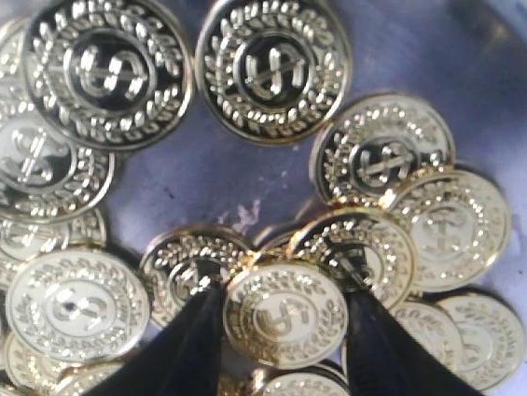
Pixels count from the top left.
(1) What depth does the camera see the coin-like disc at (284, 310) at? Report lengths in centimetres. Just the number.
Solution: 12
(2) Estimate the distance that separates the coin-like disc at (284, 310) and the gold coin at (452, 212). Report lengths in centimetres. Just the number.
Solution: 5
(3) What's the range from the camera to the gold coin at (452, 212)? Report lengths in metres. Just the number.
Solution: 0.12
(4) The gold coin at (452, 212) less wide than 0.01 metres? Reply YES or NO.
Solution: NO
